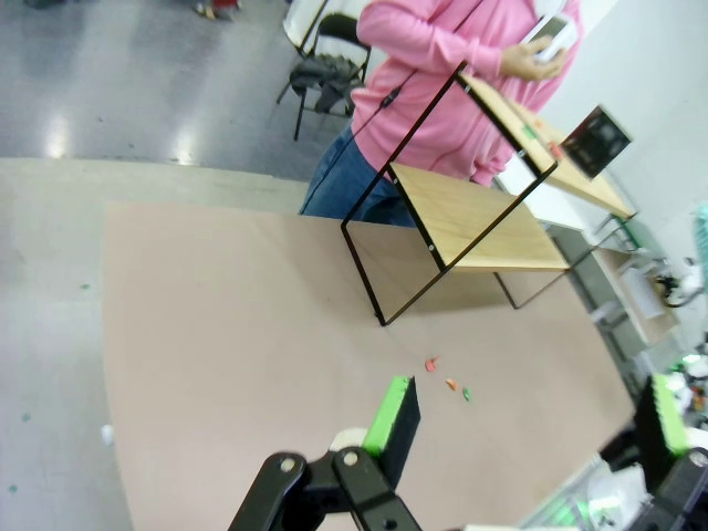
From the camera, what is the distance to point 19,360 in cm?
90.7
